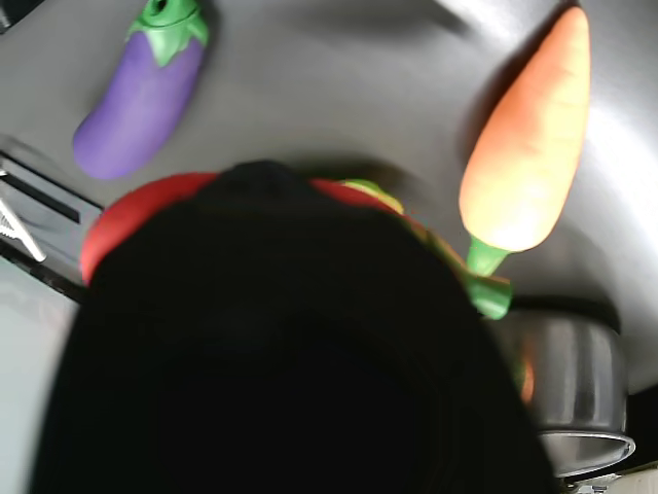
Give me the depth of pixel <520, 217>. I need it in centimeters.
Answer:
17.0 centimeters.
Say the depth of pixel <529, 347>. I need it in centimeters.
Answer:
Roughly 25.7 centimeters.
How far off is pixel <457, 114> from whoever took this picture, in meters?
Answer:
I'd say 0.185 meters.
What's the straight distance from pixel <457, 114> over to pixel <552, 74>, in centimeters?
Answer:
roughly 5.6 centimeters
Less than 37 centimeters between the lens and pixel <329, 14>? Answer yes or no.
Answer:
yes
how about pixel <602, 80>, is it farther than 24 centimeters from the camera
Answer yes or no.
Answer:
no
